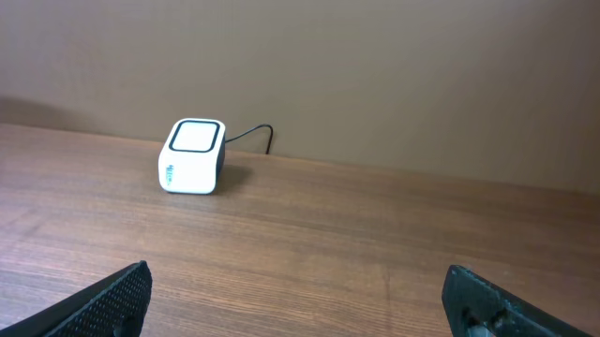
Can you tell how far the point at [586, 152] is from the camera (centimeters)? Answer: 55.9 centimeters
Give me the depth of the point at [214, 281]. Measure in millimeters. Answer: 330 millimeters
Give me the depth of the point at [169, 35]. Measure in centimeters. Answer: 56.7 centimeters
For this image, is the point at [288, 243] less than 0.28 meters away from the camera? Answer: no
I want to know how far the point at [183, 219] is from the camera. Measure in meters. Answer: 0.425 meters
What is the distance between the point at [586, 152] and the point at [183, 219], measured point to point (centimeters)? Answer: 71.6 centimeters
